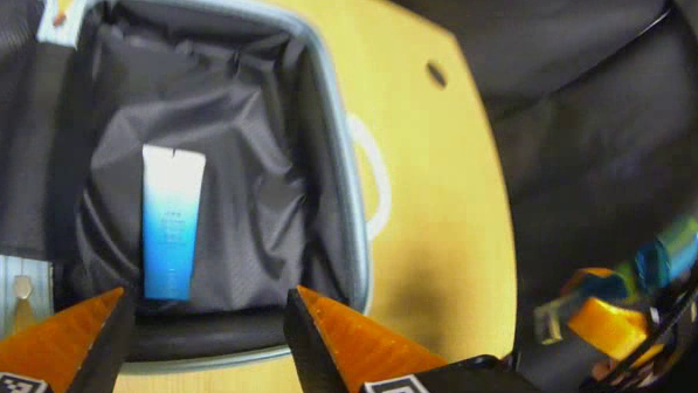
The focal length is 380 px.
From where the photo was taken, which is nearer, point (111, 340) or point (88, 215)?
point (111, 340)

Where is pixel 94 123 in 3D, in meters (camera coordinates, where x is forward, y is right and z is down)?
(0.210, -0.177, -0.055)

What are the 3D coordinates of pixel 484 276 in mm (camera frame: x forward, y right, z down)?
(534, 215, 141)

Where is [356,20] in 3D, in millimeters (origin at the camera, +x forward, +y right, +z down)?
(467, 25, -272)

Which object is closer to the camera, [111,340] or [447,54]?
[111,340]

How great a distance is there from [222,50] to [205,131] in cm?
9.3

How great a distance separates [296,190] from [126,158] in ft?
0.466

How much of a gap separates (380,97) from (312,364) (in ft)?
1.294

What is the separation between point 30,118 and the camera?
155mm

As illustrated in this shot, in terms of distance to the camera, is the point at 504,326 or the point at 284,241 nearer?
the point at 284,241

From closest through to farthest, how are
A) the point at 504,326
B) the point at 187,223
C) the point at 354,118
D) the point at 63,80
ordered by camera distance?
1. the point at 63,80
2. the point at 187,223
3. the point at 354,118
4. the point at 504,326

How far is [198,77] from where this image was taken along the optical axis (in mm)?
279

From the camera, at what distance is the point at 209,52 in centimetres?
28.8

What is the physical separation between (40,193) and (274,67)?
24.7 cm

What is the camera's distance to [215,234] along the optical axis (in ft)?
0.862

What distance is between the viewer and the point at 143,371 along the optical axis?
179 mm

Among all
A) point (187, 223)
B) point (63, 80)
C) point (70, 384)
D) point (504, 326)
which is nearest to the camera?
point (70, 384)

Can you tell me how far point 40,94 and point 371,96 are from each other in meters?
0.361

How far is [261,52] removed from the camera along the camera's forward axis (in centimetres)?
31.2

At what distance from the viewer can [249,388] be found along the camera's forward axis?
282 mm

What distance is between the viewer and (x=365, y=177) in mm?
403

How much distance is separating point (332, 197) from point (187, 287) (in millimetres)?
135

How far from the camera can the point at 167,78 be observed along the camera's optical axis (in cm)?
26.2
